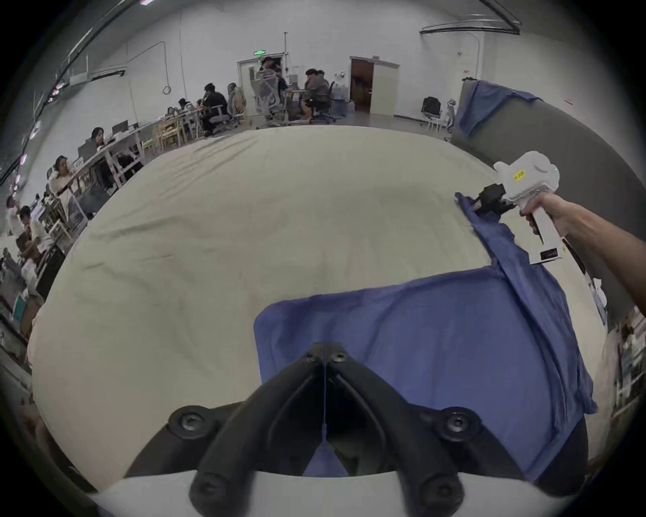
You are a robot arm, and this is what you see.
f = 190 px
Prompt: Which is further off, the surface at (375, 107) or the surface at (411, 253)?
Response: surface at (375, 107)

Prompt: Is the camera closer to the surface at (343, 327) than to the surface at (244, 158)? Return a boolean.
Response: true

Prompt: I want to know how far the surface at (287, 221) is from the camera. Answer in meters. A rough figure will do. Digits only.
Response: 0.31

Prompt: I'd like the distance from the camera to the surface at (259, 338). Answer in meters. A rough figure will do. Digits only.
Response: 0.18

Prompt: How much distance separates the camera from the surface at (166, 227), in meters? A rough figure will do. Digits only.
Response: 0.30

